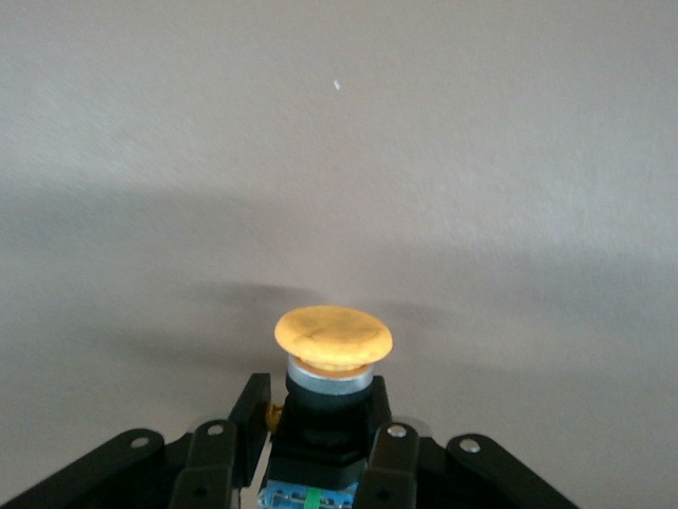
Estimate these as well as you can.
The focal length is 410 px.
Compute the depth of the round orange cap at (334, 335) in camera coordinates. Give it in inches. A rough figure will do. 5 inches
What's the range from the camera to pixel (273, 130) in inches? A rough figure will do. 8 inches
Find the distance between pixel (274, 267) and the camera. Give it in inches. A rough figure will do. 8 inches
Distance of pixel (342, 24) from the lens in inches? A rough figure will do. 7 inches
